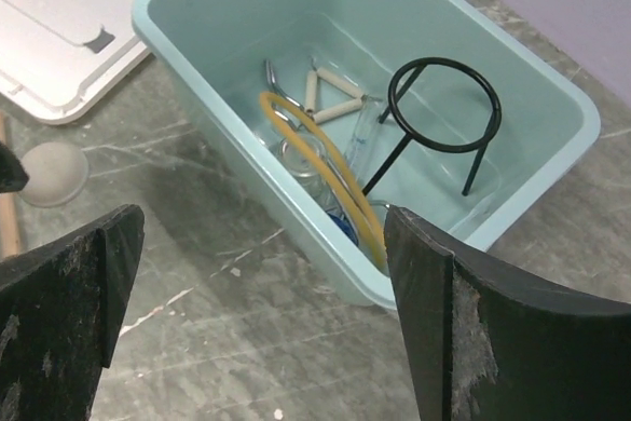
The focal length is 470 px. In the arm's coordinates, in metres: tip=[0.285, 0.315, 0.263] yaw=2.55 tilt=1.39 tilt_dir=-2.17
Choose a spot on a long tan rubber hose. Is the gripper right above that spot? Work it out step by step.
Long tan rubber hose: at (362, 207)
Spot straight below the gripper: (253, 344)
Error right in the picture ≈ 0.083 m
Error up in the picture ≈ 0.094 m
Picture right, in the arm's axes = (cos(yaw), sin(yaw)) = (cos(2.55), sin(2.55)) = (-0.830, 0.558)
Picture up, in the arm's axes = (-sin(yaw), cos(yaw)) = (-0.558, -0.830)
Move = error right × picture right + error up × picture up = 0.083 × (-0.830, 0.558) + 0.094 × (-0.558, -0.830) = (-0.121, -0.032) m
Target = tip + move = (0.285, 0.315) + (-0.121, -0.032) = (0.164, 0.283) m
Distance to move = √((-0.121)² + (-0.032)²) = 0.125 m
Lined up (within 0.02 m)? 0.125 ≥ 0.02, so no
